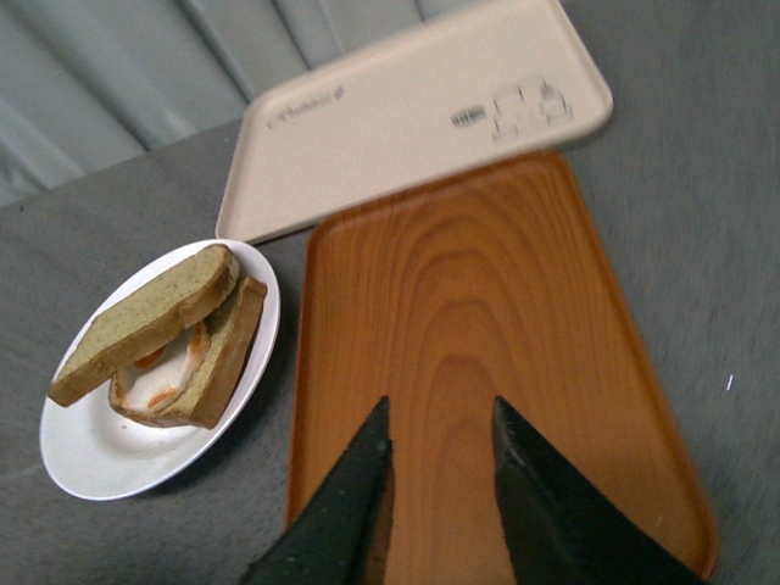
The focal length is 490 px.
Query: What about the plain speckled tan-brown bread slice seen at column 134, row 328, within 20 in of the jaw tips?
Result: yes
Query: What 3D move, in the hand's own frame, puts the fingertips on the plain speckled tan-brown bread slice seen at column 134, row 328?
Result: left: 7.2 in, down: 4.4 in, forward: 7.8 in
